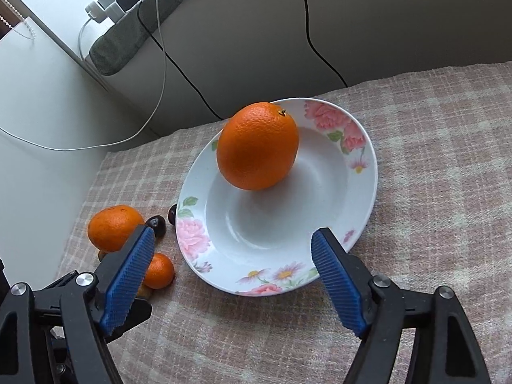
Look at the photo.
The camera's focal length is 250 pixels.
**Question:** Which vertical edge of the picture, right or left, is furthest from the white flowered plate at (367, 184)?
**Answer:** Left.

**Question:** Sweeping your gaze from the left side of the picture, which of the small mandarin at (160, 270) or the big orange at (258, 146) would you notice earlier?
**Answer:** The small mandarin.

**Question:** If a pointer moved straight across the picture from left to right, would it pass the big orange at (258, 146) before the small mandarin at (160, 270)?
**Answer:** No.

